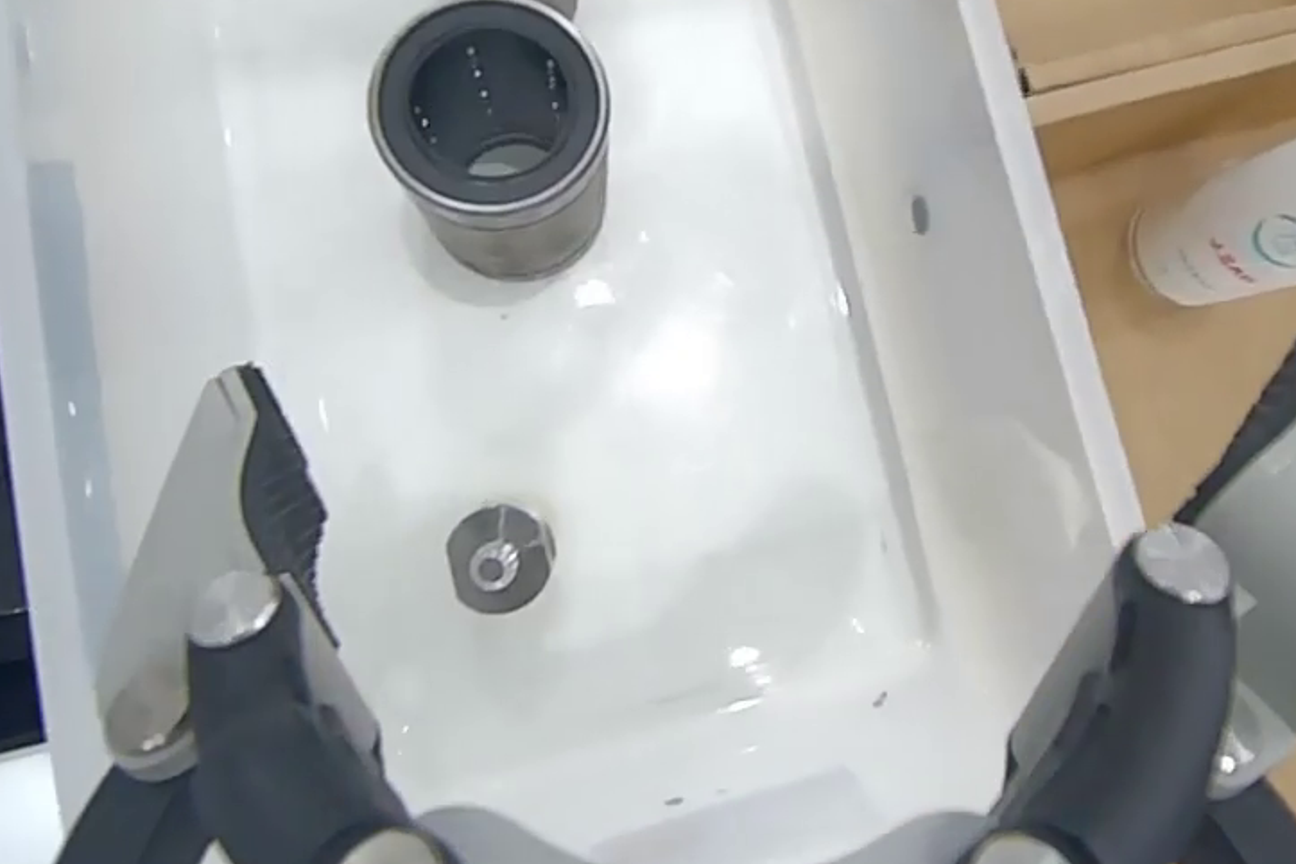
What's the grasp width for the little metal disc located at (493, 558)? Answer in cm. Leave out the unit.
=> 2.3
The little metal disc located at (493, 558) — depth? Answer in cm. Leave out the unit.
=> 19.3
